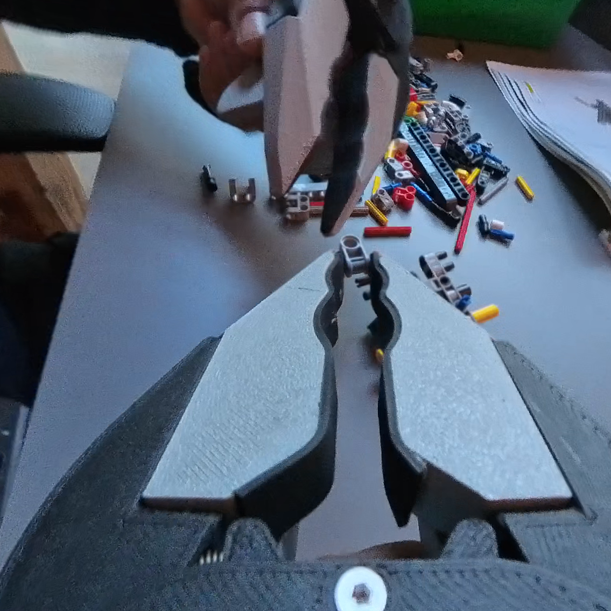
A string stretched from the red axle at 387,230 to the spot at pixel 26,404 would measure 25 cm.
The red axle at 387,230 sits 27 cm from the camera.
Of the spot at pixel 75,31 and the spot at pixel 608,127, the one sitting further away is the spot at pixel 608,127.
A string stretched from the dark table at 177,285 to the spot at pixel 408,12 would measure 19 cm.
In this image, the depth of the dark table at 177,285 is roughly 25 cm.
